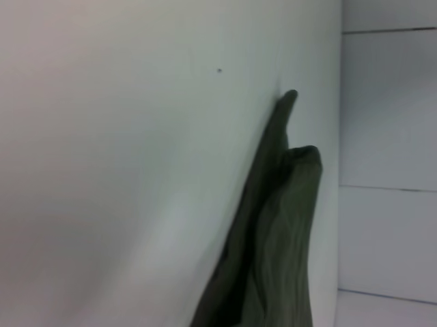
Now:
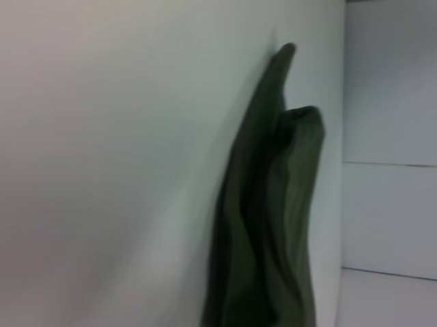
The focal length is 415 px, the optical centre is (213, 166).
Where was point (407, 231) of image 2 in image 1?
[401, 254]
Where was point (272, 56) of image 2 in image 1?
[277, 101]
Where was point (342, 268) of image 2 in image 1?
[338, 289]
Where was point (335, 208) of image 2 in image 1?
[332, 230]
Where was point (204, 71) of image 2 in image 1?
[226, 123]
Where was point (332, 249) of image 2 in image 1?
[329, 271]
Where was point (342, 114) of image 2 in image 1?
[338, 140]
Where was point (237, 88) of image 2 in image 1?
[250, 132]
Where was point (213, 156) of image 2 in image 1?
[231, 192]
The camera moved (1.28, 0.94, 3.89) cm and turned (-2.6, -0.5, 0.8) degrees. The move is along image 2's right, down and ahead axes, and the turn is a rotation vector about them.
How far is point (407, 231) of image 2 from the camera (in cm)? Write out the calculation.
In image 1: (401, 254)
Lens distortion: small
With the camera's turn undone = (401, 254) rotated by (2.6, 0.5, -0.8) degrees = (405, 232)
Disparity in x = 405 − 407 = -2 px, too small to triangulate
Depth by eye ≈ 110.4 cm
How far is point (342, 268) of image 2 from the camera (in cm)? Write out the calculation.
In image 1: (338, 289)
Lens distortion: small
With the camera's turn undone = (338, 289) rotated by (2.6, 0.5, -0.8) degrees = (342, 267)
Disparity in y = 267 − 268 = -1 px, too small to triangulate
Depth by eye ≈ 125.5 cm
